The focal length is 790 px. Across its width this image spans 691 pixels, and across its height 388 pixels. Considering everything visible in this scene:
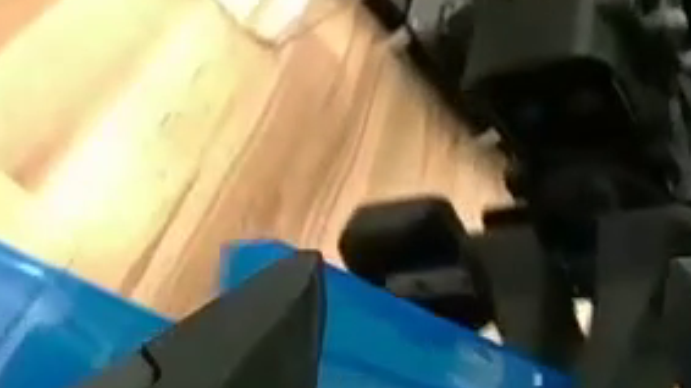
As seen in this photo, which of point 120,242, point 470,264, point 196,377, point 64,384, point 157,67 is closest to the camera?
point 196,377

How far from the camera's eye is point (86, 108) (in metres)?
0.330

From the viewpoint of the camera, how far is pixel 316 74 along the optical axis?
0.481 meters

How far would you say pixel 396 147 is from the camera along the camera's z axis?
1.669ft

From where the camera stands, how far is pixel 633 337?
0.210m

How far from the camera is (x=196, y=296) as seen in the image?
1.058 ft

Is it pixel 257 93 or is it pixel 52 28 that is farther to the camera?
pixel 257 93

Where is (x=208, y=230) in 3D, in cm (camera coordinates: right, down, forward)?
(-5.7, 1.5, 34.7)

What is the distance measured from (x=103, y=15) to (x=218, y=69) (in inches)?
2.54

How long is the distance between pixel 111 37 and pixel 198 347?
31.0cm

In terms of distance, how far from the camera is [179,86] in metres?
0.380

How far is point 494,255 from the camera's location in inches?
9.96

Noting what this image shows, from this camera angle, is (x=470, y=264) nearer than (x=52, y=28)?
Yes

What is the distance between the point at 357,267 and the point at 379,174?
0.189 meters

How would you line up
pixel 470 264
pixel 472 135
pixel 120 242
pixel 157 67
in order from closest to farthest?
pixel 470 264 → pixel 120 242 → pixel 157 67 → pixel 472 135

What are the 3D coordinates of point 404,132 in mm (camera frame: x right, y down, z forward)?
(40, -41, 528)

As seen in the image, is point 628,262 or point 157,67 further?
point 157,67

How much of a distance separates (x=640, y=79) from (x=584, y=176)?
0.121 ft

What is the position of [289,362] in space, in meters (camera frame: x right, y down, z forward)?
(-0.006, 0.018, 0.087)

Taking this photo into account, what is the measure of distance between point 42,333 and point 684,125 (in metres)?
0.206

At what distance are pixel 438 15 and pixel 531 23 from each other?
39.3cm

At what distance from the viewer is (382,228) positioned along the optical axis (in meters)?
0.282

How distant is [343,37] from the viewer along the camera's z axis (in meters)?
0.531
